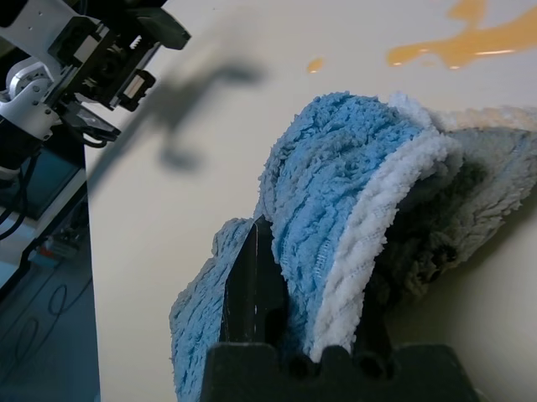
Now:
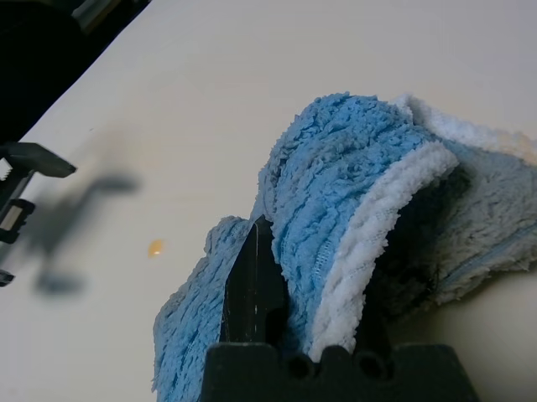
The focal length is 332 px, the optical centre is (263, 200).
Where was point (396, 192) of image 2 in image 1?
moved
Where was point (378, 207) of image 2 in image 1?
moved
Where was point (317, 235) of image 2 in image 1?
moved
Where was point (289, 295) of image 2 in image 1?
on the gripper
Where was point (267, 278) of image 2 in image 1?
on the gripper
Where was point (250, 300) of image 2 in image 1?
on the gripper
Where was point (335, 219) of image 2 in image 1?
moved
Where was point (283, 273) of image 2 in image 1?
on the gripper
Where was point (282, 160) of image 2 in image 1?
on the gripper
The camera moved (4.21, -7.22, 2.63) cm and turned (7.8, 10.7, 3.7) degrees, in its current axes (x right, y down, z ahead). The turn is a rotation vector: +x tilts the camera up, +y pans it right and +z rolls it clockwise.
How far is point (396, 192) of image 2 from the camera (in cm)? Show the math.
Match in image 1: it moved, so can't triangulate
Estimated depth ≈ 8.3 cm
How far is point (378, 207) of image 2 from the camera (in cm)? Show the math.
Match in image 1: it moved, so can't triangulate
Estimated depth ≈ 8.3 cm
